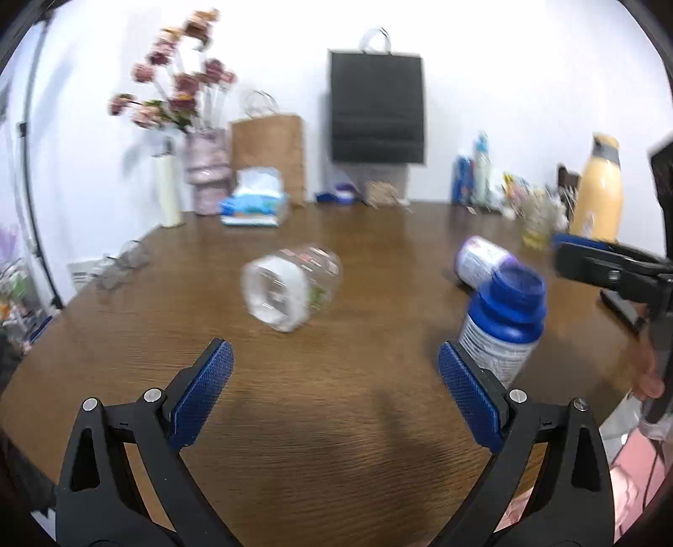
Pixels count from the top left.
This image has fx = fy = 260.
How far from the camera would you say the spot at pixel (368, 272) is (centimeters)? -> 36.2 cm
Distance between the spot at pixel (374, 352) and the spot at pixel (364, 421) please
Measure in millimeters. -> 73 mm
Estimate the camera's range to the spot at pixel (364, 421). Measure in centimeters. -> 16.0 cm
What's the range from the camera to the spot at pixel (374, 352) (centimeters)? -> 22.4 cm
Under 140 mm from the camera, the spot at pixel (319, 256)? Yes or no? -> No
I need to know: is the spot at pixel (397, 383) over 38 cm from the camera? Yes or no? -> No
